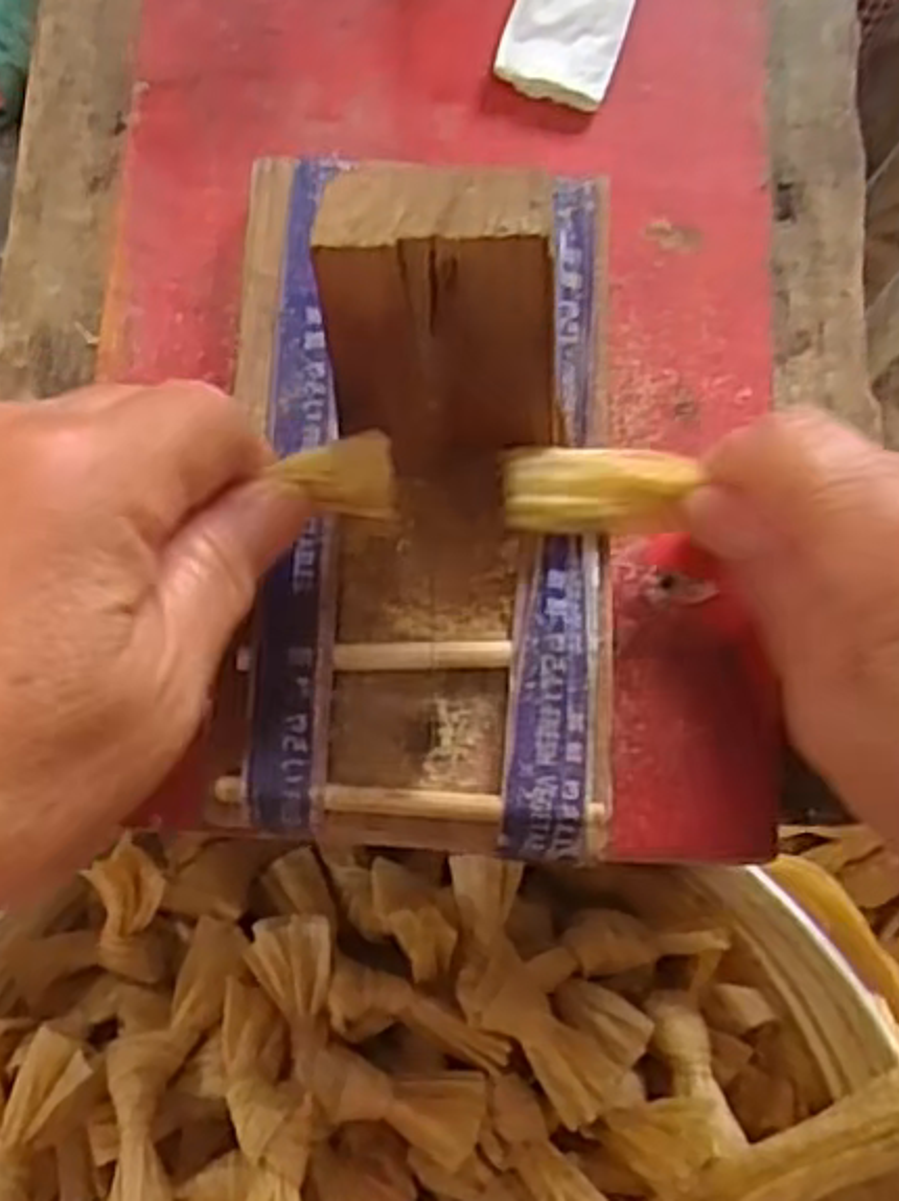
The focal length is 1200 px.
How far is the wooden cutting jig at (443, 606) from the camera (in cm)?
23.9
